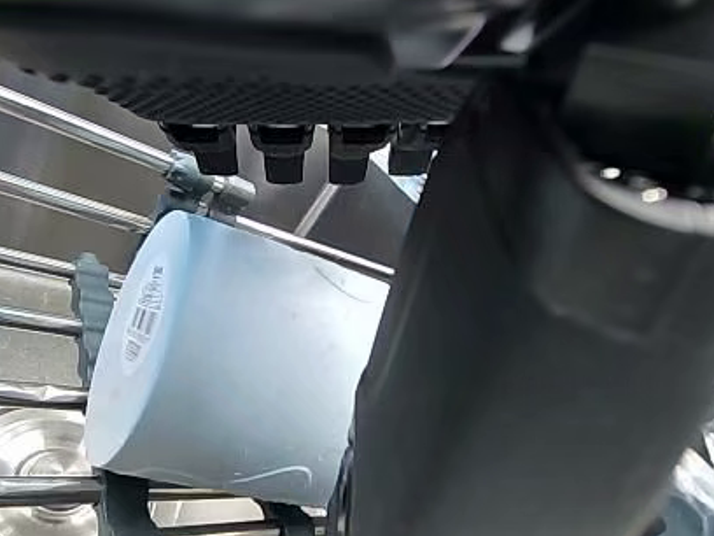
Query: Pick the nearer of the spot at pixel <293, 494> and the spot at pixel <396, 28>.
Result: spot at pixel <396, 28>
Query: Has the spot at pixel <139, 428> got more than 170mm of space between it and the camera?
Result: No
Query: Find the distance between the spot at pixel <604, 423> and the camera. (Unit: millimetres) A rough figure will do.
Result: 54
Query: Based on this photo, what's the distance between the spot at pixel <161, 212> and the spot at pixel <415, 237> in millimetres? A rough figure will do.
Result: 162
